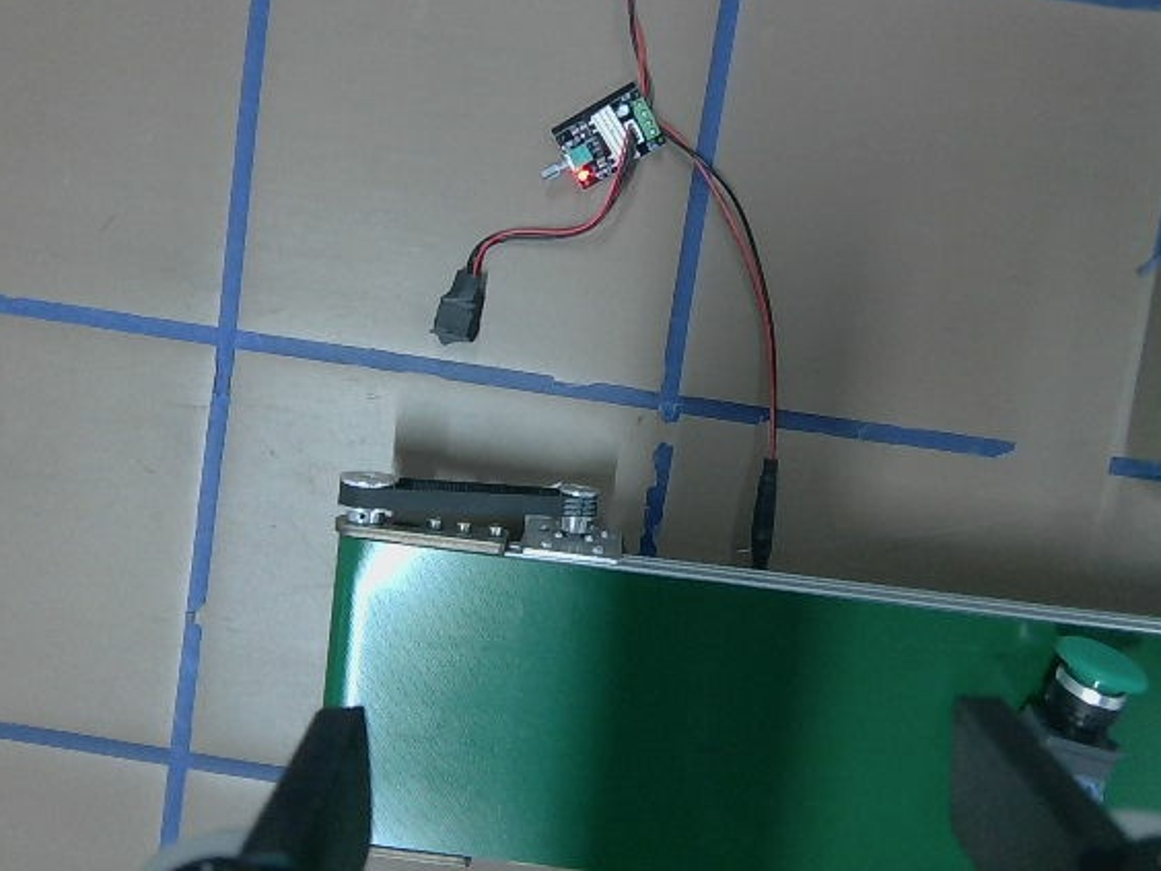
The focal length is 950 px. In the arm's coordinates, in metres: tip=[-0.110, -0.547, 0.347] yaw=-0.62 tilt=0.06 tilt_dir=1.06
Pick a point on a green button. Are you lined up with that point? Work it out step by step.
Green button: pixel (1096, 666)
Spot straight below the gripper: (611, 454)
Error right in the image ≈ 0.208 m
Error up in the image ≈ -0.085 m
Image right, in the arm's axes = (cos(yaw), sin(yaw)) = (cos(-0.62), sin(-0.62)) = (0.814, -0.581)
Image up, in the arm's axes = (-sin(yaw), cos(yaw)) = (0.581, 0.814)
Move = error right * image right + error up * image up = 0.208 * (0.814, -0.581) + (-0.085) * (0.581, 0.814) = (0.120, -0.190) m
New position = tip + move = (-0.110, -0.547) + (0.120, -0.190) = (0.010, -0.737) m
Length of the move = sqrt(0.120^2 + (-0.190)^2) = 0.225 m
Lined up (within 0.02 m)? 0.225 >= 0.02, so no
